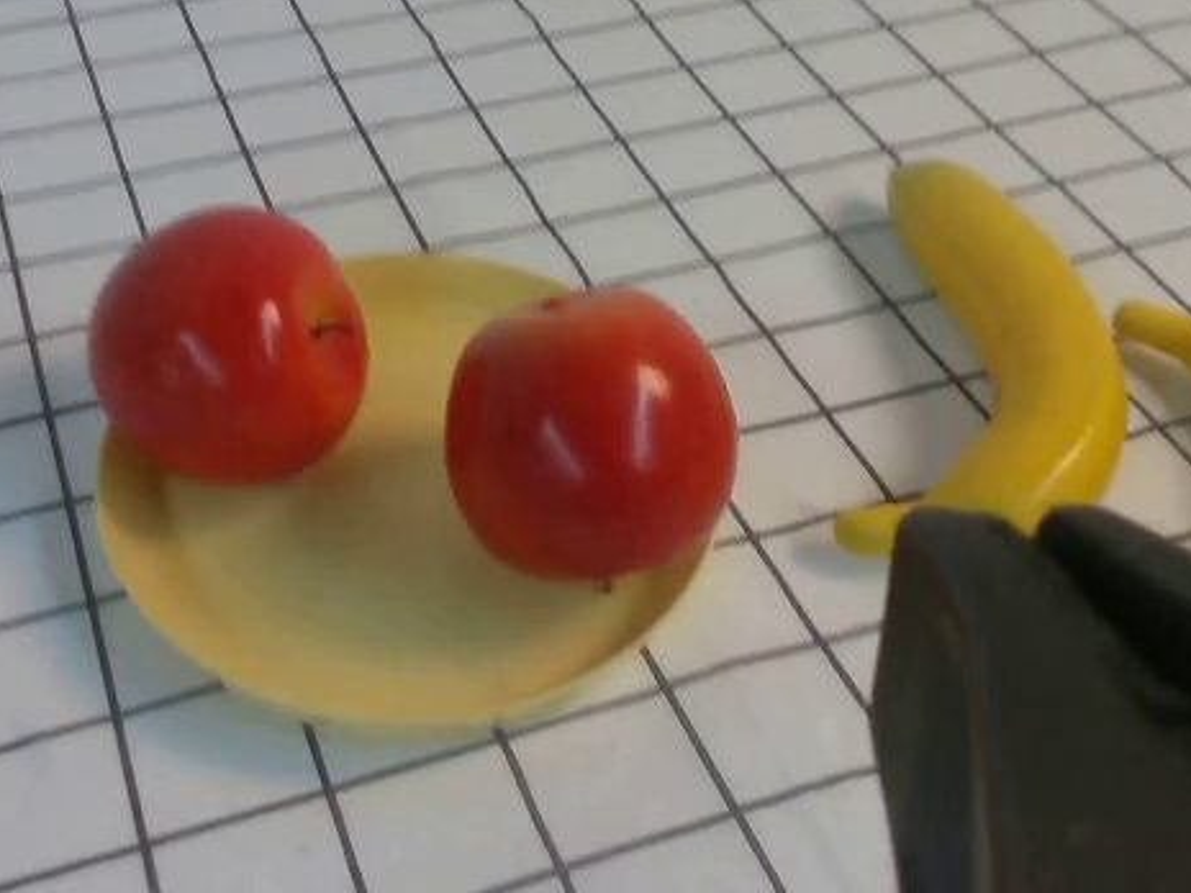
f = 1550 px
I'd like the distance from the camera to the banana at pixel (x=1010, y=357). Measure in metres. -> That's 0.466m.
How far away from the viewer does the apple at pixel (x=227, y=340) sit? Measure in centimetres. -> It's about 42.4cm away.
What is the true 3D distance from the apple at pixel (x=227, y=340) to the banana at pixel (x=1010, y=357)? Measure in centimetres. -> It comes to 23.3cm.
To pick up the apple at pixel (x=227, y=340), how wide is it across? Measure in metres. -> I'd say 0.080m.
